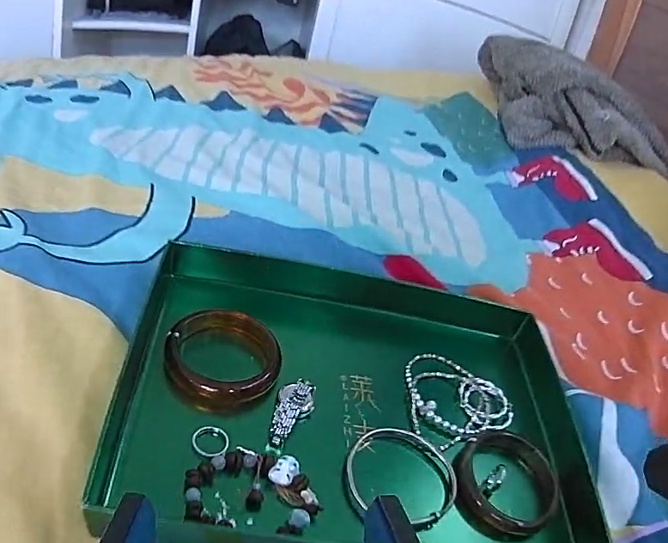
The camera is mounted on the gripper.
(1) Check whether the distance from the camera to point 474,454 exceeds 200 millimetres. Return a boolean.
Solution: true
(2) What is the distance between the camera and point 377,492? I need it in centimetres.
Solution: 29 centimetres
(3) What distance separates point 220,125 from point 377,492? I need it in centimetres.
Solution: 52 centimetres
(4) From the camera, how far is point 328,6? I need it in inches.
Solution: 52 inches
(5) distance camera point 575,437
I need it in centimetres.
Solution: 33 centimetres
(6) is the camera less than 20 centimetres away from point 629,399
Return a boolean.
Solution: false
